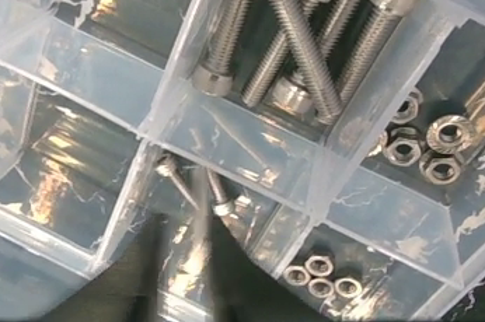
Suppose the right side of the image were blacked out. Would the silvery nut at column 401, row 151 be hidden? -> yes
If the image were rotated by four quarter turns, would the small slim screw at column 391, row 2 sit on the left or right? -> right
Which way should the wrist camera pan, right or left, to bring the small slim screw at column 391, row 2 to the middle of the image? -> right
